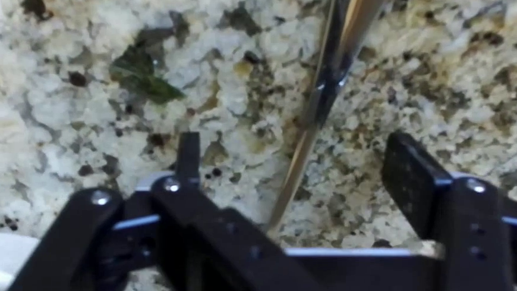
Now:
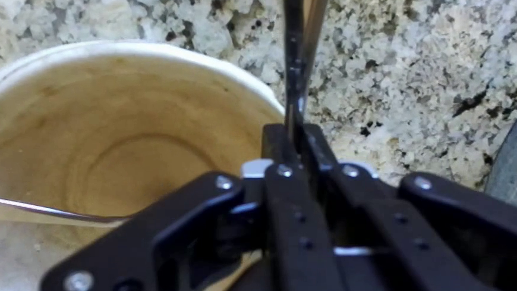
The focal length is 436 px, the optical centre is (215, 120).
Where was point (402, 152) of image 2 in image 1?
out of view
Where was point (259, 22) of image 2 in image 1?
[218, 171]
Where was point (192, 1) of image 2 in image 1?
[119, 132]
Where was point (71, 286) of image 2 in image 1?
on the gripper
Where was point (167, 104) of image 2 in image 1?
hidden
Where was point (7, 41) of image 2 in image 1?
out of view
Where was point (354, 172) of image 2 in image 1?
on the gripper
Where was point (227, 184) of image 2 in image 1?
on the gripper
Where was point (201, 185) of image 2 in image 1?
on the gripper
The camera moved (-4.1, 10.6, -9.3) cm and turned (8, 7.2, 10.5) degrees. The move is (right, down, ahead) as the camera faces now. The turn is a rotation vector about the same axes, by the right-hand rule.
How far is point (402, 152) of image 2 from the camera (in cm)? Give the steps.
Match in image 1: out of view, so can't triangulate
Estimated depth ≈ 30.8 cm
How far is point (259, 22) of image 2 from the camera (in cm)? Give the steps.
Match in image 1: (218, 171)
Lens distortion: small
With the camera's turn undone = (218, 171) rotated by (-8, -7.2, -10.5) degrees = (178, 238)
Shift in y = 238 − 22 = 216 px
Pixels from centre = 238 − 120 = 118 px
Depth = (focal length × move down − pixels from centre × move ahead) / shift = (436 × 10.6 − 118 × (-9.3)) / 216 = (4621.6 − (-1097.4)) / 216 = 5719 / 216 = 26.5 cm
